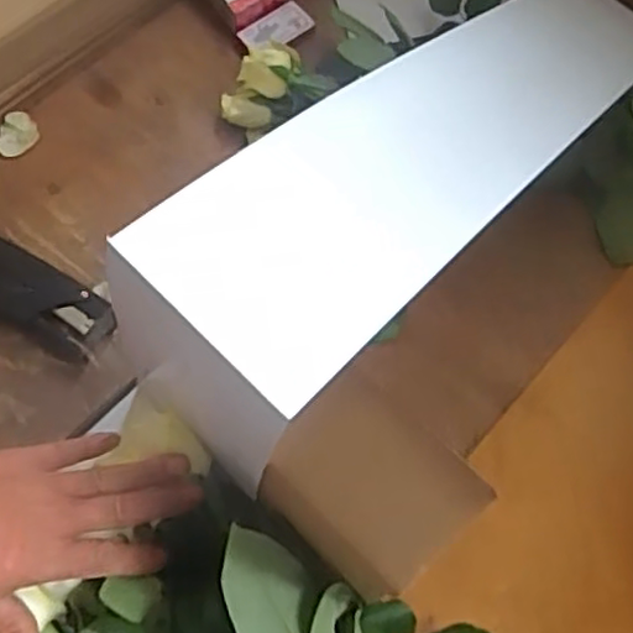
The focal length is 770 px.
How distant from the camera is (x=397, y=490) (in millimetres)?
383

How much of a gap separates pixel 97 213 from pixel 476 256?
1.055ft

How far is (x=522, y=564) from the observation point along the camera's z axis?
585 millimetres

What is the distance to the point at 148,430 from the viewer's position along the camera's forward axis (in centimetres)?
53.3

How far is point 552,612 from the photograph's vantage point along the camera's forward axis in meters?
0.58

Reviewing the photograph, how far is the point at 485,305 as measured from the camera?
2.050ft

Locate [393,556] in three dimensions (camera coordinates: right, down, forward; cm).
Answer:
(3.6, 11.2, 39.4)

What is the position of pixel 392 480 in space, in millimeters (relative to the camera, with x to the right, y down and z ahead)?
(35, 75, 383)

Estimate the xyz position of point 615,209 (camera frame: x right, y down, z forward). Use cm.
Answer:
(25.3, -9.4, 65.5)

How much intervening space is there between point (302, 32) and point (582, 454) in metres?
0.44

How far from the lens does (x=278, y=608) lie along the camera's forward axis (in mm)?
468

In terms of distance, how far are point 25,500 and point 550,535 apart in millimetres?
367

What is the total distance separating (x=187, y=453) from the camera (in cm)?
52.8

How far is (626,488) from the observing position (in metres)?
0.61

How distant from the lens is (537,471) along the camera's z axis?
0.61 meters

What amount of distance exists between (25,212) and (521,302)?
16.57 inches
